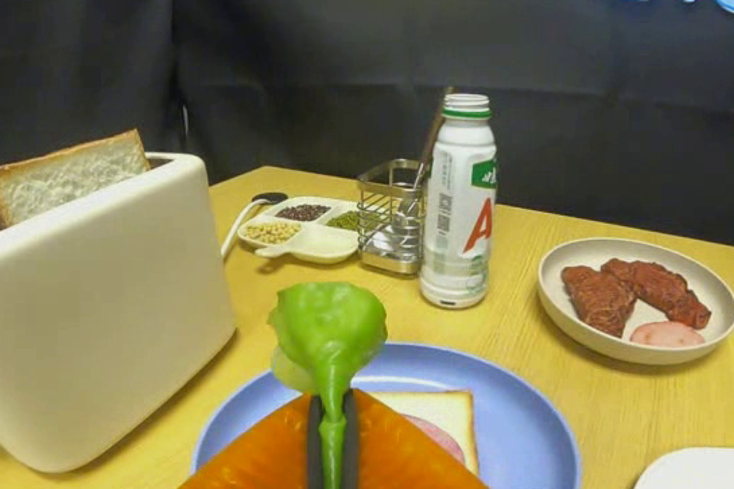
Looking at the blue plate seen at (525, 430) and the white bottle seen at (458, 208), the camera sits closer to the blue plate.
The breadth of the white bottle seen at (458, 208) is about two inches.
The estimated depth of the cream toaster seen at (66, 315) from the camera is seven inches.
